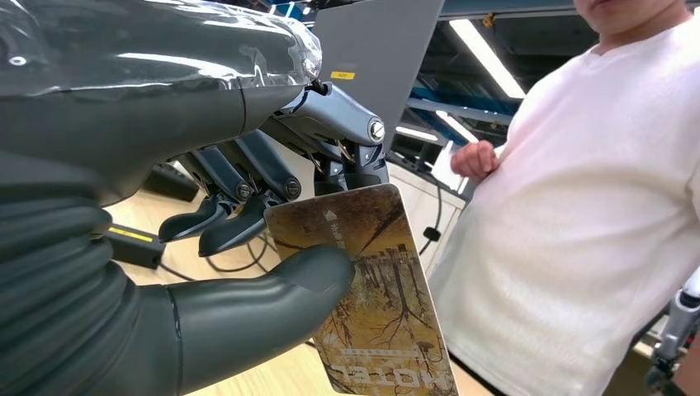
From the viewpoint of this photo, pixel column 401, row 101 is 507 millimeters away.
